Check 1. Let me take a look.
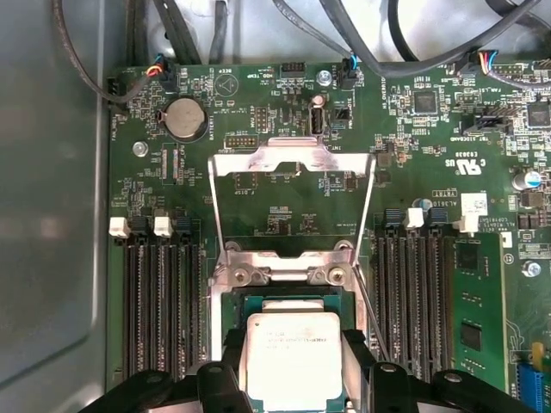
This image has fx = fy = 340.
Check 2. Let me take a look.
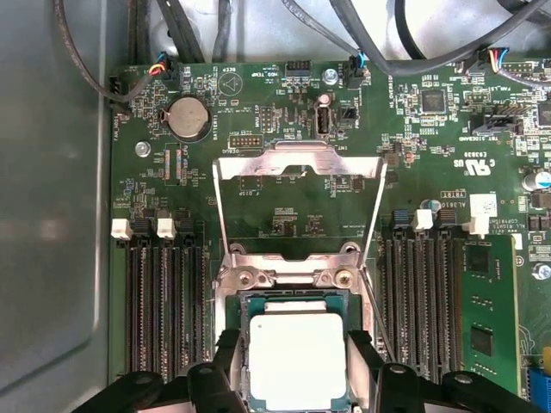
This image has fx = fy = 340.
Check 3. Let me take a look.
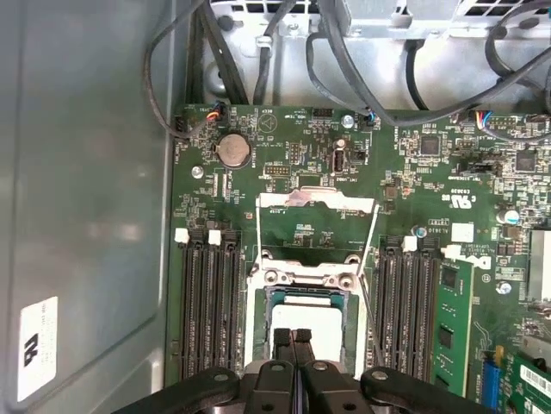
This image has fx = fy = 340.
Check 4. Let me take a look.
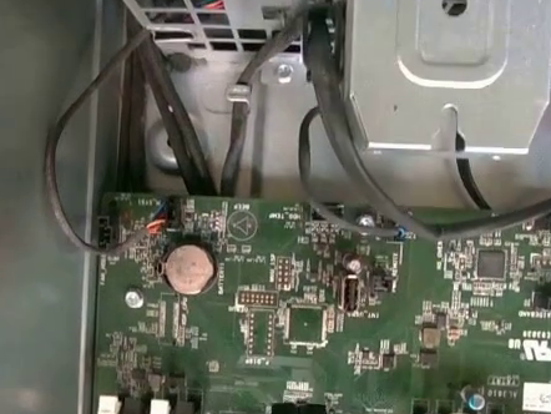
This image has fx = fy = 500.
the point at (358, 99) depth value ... 12 centimetres
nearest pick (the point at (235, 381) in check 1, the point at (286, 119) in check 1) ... the point at (235, 381) in check 1
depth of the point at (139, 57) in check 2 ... 19 centimetres
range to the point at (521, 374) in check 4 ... 20 centimetres
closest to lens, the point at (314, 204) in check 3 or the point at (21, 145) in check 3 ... the point at (21, 145) in check 3
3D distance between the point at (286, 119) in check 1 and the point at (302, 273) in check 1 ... 8 centimetres
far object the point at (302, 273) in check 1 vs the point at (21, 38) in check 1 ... the point at (302, 273) in check 1
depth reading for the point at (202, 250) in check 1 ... 17 centimetres
